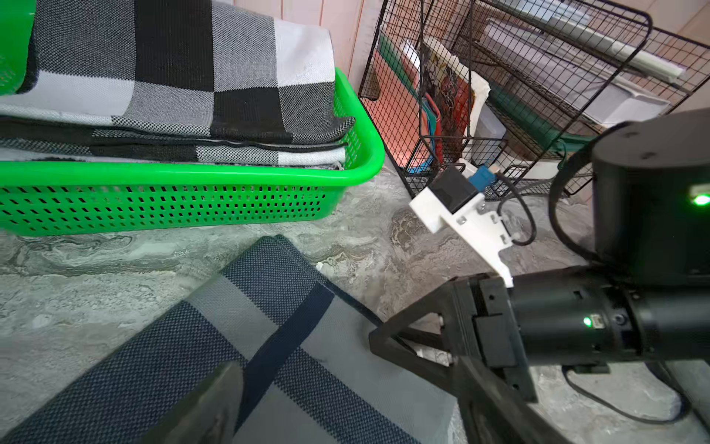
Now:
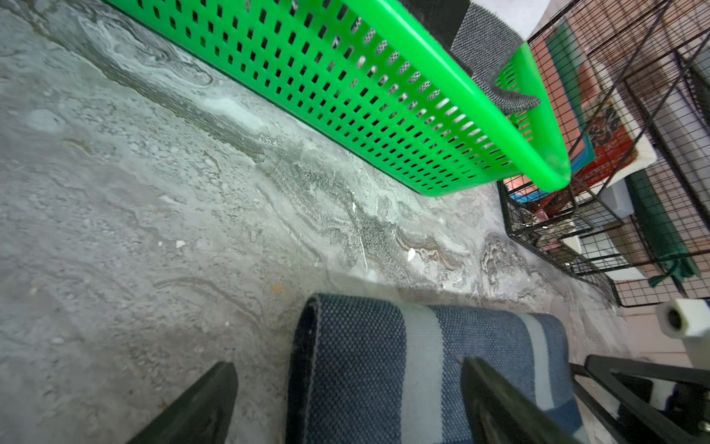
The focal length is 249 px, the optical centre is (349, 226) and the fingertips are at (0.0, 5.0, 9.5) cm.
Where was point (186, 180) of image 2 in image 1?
[132, 308]
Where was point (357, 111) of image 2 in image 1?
[229, 206]
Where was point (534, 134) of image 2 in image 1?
[361, 141]
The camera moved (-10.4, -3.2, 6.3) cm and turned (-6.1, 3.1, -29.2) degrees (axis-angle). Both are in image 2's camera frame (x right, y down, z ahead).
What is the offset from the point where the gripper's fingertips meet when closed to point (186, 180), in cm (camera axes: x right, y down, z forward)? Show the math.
Same point in image 1: (132, 308)
Lens distortion: small
Corrected for the turn = (132, 308) rotated by (6.1, -3.1, 29.2) degrees = (102, 160)
Shift in x = 102 − 186 = -84 px
Pixels from centre = 102 − 349 = -247 px
Depth = (focal length × move right − pixels from centre × move ahead) ÷ shift = (249 × (-10.4) − (-247) × 6.3) ÷ (-84) = (-2589.6 − (-1556.1)) ÷ (-84) = -1033.5 ÷ (-84) = 12.3 cm
Right of the camera ≈ -8.0 cm
Down from the camera ≈ -2.1 cm
From the fingertips = (right, down, depth) − fingertips = (-8.0, -2.1, 12.3) − (0.0, 5.0, 9.5) = (-8.0, -7.1, 2.8) cm
Between the fingers? no
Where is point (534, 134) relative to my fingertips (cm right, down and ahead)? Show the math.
Same point in image 1: (361, 141)
Lens distortion: small
Corrected for the turn = (361, 141) rotated by (6.1, -3.1, 29.2) degrees = (396, 126)
Shift in x = 396 − 534 = -138 px
Pixels from centre = 396 − 349 = 47 px
Depth = (focal length × move right − pixels from centre × move ahead) ÷ shift = (249 × (-10.4) − 47 × 6.3) ÷ (-138) = (-2589.6 − 296.1) ÷ (-138) = -2885.7 ÷ (-138) = 20.9 cm
Right of the camera ≈ 15.6 cm
Down from the camera ≈ -7.2 cm
From the fingertips = (right, down, depth) − fingertips = (15.6, -7.2, 20.9) − (0.0, 5.0, 9.5) = (15.6, -12.2, 11.4) cm
Between the fingers? no
